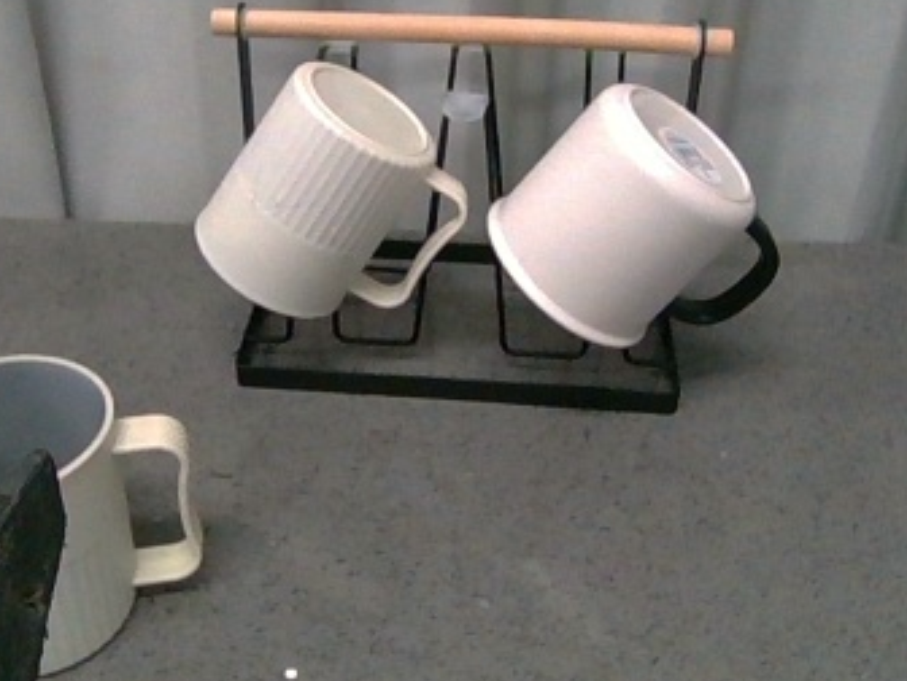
Prompt: Is the white cup at pixel <325, 177> sitting left or right of the fingertips?
Response: Looks like left.

